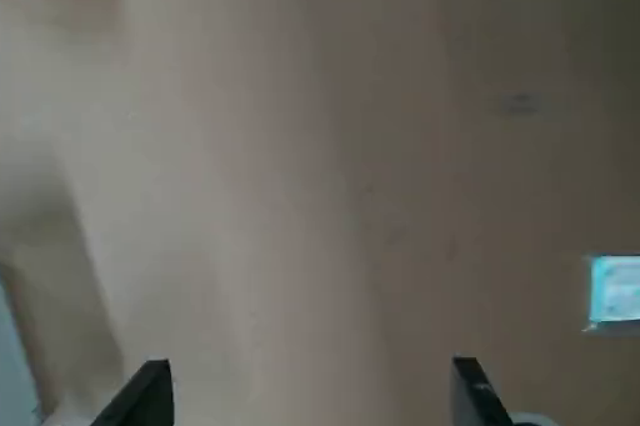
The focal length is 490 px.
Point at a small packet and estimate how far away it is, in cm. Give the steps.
Position in the image: (639, 291)
Endpoints: (637, 254), (637, 334)
Size in pixels = 334 - 254 = 80 px
Physical size ≈ 8.4 cm
Depth = focal length · physical size / size in pixels = 490 · 8.4 / 80 = 51.5 cm
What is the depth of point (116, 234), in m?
0.42
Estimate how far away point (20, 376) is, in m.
0.40
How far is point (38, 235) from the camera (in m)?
0.41
